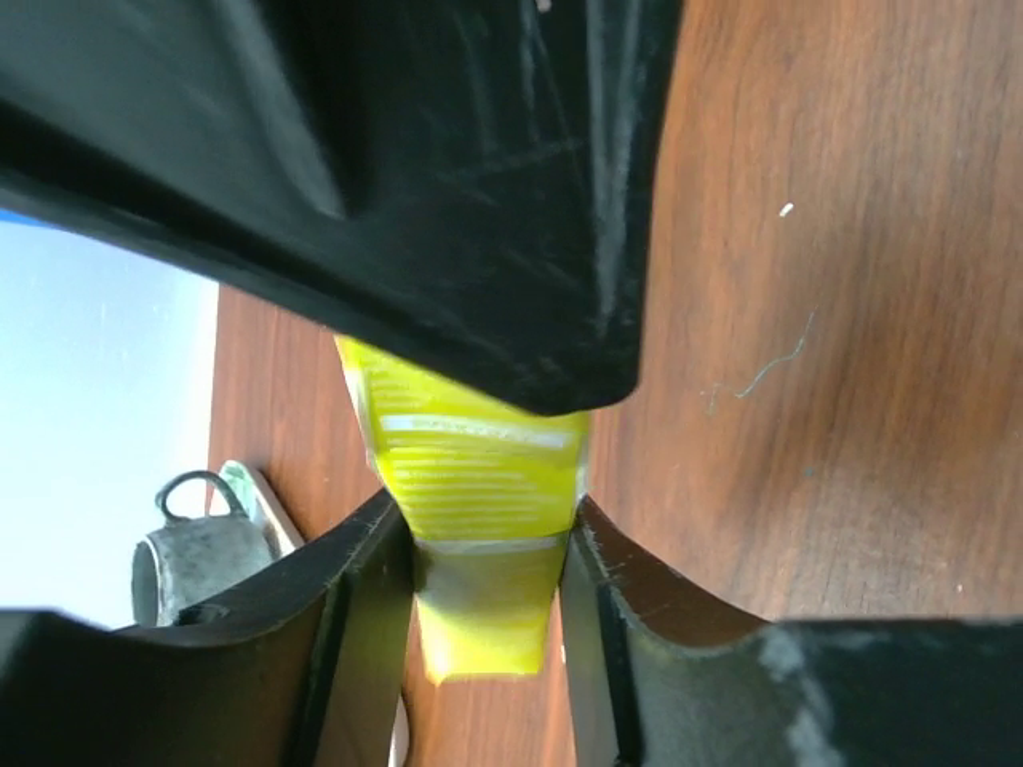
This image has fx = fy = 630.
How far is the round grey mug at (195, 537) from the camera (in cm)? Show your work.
Actual size ≈ 9.4 cm
Opposite edges: (133, 578), (241, 508)
Size in the image = √((241 − 133)² + (578 − 508)²) = 129 px
Distance from the camera = focal length × actual size ÷ size in the image = 630 × 9.4 ÷ 129 = 45.9 cm
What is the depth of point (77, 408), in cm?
56.4
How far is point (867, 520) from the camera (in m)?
0.199
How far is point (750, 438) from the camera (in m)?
0.227
